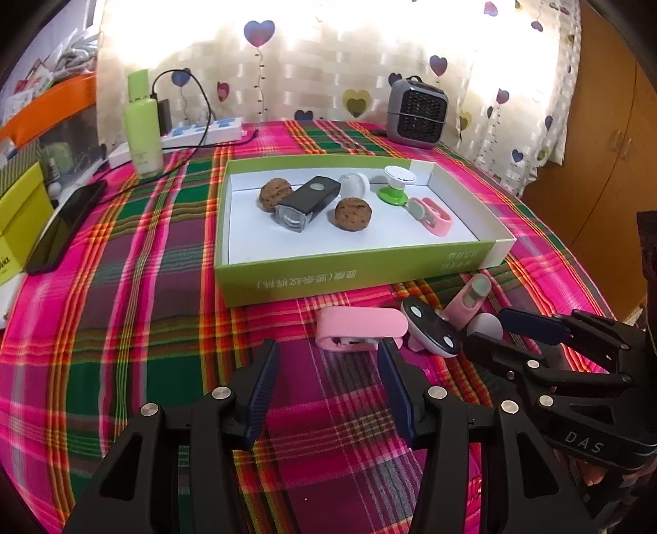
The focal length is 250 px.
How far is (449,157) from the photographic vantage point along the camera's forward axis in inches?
16.54

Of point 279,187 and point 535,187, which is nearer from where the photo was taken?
point 279,187

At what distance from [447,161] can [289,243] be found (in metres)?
0.381

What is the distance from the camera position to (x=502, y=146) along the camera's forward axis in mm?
663

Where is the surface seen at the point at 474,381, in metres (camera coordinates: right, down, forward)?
(0.091, 0.064, 0.129)

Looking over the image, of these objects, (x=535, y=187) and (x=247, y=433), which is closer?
(x=247, y=433)

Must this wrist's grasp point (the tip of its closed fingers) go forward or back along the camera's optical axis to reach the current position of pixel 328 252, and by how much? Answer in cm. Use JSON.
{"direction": "forward", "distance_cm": 5.8}

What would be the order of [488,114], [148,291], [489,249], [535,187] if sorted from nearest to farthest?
[148,291] → [489,249] → [488,114] → [535,187]

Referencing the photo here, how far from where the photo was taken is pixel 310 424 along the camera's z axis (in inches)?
4.30

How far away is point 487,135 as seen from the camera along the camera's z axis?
658mm

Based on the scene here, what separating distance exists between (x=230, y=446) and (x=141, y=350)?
0.336 ft

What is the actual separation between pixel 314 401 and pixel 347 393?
0.017 meters

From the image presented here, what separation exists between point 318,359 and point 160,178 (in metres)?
0.300

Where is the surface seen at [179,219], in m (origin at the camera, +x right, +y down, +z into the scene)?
(-0.136, -0.054, 0.199)

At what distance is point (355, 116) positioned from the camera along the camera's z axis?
0.517 meters

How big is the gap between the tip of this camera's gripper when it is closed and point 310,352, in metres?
0.012

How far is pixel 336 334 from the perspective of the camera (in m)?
0.124

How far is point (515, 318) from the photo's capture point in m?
0.144

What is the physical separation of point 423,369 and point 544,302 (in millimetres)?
166

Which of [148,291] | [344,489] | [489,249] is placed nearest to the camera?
[344,489]

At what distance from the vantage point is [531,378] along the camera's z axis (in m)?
0.081

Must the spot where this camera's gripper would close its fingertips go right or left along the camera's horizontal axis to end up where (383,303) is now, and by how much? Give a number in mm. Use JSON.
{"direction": "right", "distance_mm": 37}

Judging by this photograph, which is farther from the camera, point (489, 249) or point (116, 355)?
point (489, 249)

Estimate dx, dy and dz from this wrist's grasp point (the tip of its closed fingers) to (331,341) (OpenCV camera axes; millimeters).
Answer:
(2, -2, 1)

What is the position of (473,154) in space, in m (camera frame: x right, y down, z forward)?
(0.461, -0.397, 0.636)

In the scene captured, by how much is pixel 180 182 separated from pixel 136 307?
178mm

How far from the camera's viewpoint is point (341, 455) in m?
0.100
